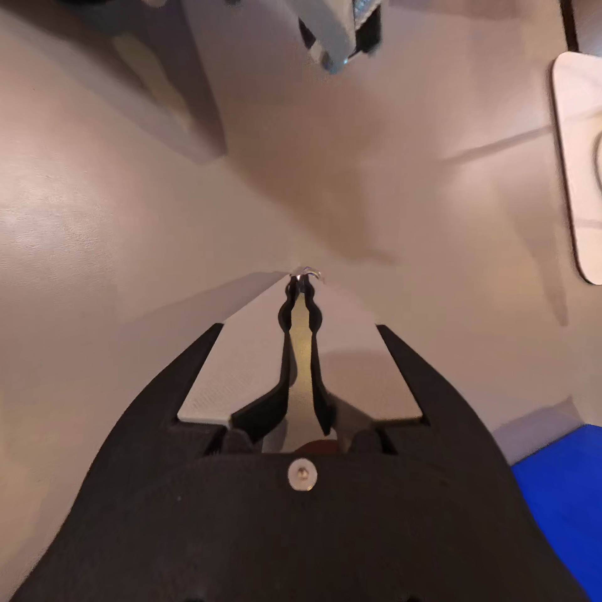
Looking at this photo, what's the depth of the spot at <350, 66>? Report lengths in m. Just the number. 0.175
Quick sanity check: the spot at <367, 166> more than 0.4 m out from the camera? No.
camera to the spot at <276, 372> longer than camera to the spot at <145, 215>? No.
